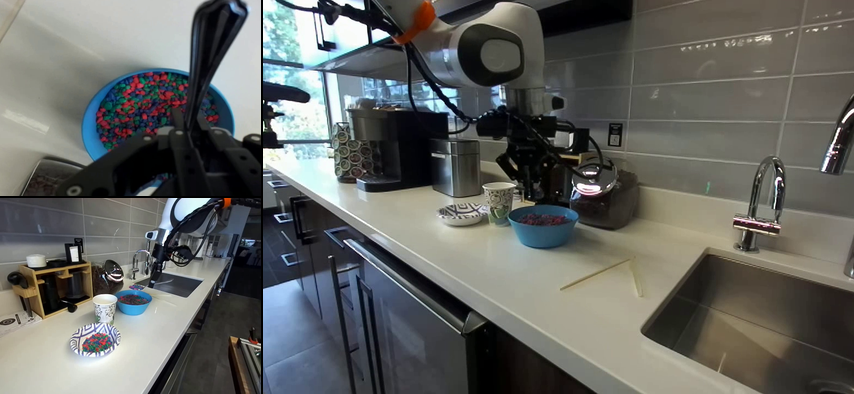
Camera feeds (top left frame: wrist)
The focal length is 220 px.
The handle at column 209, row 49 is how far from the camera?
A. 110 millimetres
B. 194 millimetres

A

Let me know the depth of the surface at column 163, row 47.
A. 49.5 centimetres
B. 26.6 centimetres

B

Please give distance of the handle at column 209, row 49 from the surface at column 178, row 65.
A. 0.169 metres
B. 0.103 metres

A

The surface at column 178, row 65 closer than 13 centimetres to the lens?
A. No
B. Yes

A

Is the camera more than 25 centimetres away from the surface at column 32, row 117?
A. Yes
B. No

A

